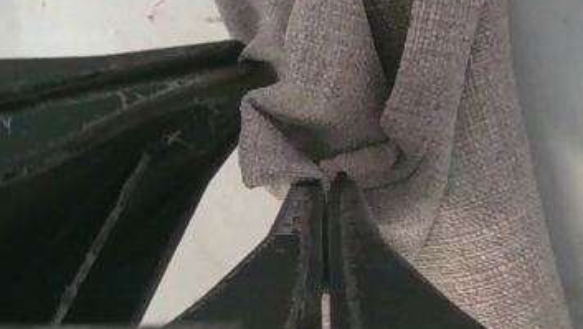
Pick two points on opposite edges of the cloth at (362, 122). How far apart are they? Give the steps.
True size ≈ 5.6 cm
Edge pixels: (240, 147), (515, 91)
Size in pixels = √((515 − 240)² + (147 − 91)²) = 281 px
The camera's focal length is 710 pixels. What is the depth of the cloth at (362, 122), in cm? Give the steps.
Distance from the camera = focal length × true size ÷ size in pixels = 710 × 5.6 ÷ 281 = 14.1 cm
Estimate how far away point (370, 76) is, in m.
0.139
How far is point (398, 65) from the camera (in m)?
0.143
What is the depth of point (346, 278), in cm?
9.2
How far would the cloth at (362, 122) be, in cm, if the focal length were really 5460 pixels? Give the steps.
Distance from the camera = focal length × true size ÷ size in pixels = 5460 × 5.6 ÷ 281 = 108.8 cm
